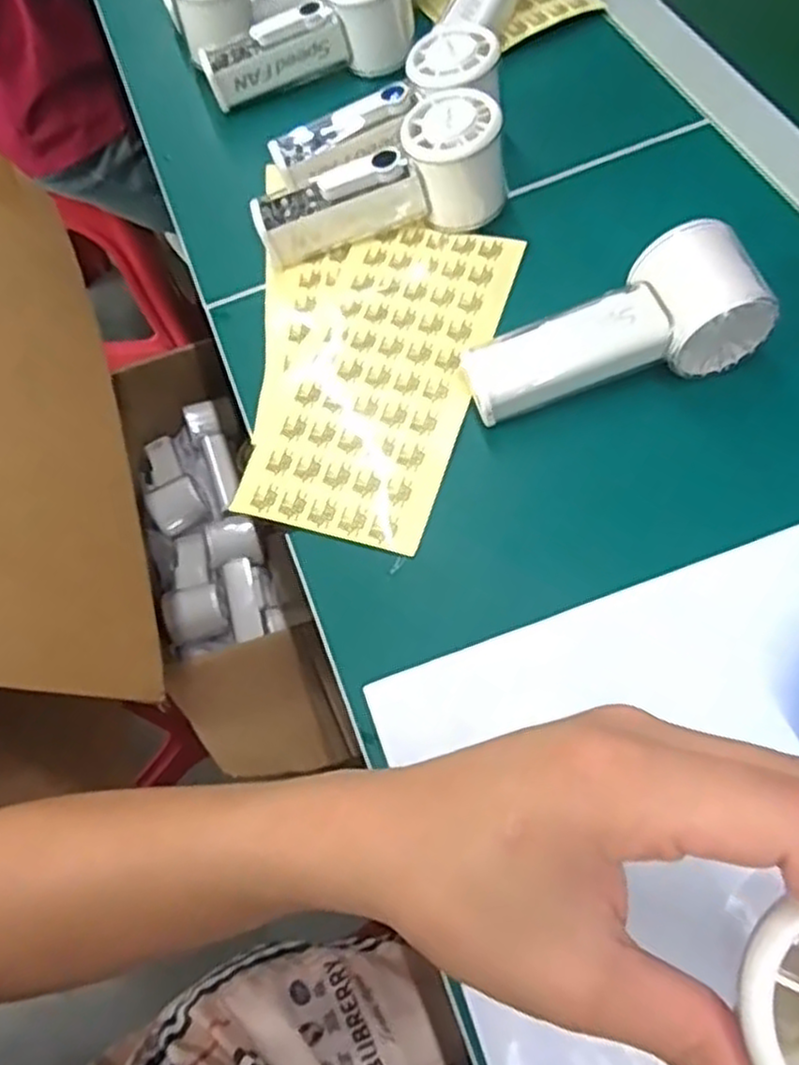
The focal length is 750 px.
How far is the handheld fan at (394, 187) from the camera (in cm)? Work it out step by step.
Endpoints: (250, 201), (502, 152)
True size ≈ 15.2 cm
Size in pixels = √((502 - 250)² + (201 - 152)²) = 257 px
Depth = focal length · true size / size in pixels = 750 · 15.2 / 257 = 44.4 cm
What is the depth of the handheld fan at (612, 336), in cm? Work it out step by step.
Endpoints: (484, 425), (753, 262)
True size ≈ 16.5 cm
Size in pixels = √((753 - 484)² + (425 - 262)²) = 315 px
Depth = focal length · true size / size in pixels = 750 · 16.5 / 315 = 39.3 cm
